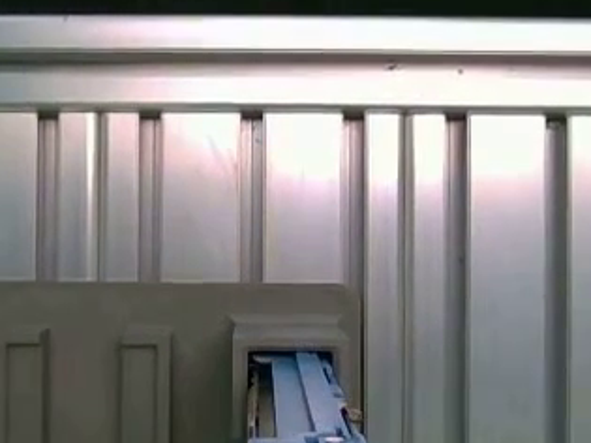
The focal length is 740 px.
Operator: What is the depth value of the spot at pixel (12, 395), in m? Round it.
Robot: Approx. 0.27 m
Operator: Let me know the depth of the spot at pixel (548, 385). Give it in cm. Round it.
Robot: Approx. 29 cm
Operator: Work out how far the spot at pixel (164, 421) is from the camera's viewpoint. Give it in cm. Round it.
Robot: Approx. 27 cm
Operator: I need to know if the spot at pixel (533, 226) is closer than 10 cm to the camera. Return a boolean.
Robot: False
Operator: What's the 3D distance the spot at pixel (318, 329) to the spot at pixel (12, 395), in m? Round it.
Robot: Approx. 0.11 m
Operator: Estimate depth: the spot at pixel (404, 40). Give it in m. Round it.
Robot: Approx. 0.29 m
